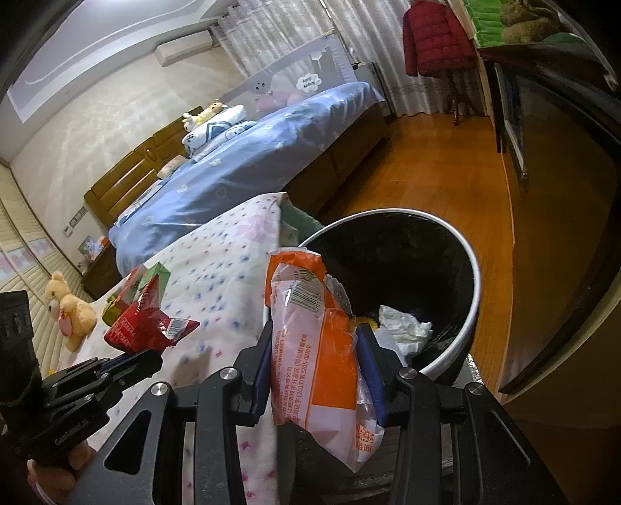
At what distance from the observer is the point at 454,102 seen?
1.303 metres

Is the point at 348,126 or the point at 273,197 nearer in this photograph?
the point at 273,197

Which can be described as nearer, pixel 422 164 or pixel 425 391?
pixel 425 391

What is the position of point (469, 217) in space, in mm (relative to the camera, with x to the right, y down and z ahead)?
(579, -190, 748)

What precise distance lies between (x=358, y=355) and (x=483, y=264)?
0.717 metres

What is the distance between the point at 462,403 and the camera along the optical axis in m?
0.061

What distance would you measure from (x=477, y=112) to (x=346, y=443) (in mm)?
2216

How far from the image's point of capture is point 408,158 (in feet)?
3.866

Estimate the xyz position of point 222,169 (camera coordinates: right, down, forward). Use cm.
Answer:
(-29.2, -31.1, 67.0)

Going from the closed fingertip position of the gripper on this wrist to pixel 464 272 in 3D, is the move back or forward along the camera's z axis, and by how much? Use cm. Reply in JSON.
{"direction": "forward", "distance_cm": 4.8}

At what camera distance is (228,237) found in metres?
0.314

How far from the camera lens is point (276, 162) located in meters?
0.778

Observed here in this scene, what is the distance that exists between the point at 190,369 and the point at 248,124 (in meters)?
1.736

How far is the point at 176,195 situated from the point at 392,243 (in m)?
0.644

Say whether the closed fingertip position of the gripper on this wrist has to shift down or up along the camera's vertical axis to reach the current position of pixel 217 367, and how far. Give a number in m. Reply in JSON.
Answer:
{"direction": "down", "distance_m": 0.045}

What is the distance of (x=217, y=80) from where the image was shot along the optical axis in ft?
6.704

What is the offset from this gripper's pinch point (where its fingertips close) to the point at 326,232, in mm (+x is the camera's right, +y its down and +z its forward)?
(13, -75, 134)

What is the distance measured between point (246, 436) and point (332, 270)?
0.201 m

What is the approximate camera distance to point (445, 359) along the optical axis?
0.125 meters

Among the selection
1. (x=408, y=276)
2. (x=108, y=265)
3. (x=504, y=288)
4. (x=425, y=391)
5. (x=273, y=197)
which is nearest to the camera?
(x=425, y=391)

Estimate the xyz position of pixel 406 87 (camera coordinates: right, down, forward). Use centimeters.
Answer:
(80.1, -156.1, 152.6)

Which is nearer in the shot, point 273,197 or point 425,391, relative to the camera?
point 425,391

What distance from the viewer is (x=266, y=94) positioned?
1642 millimetres

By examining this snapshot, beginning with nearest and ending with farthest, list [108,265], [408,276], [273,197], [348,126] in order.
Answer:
[408,276] → [273,197] → [348,126] → [108,265]

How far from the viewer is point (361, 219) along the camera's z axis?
0.835 ft

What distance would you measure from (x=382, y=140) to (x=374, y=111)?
23.9 cm

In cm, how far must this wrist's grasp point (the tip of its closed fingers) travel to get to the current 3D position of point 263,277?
14.0
